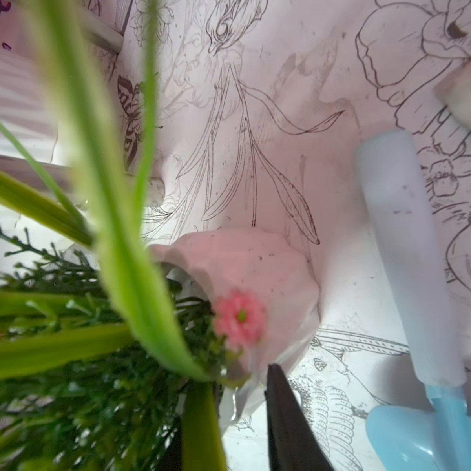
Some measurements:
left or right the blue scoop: Right.
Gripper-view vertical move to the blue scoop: Down.
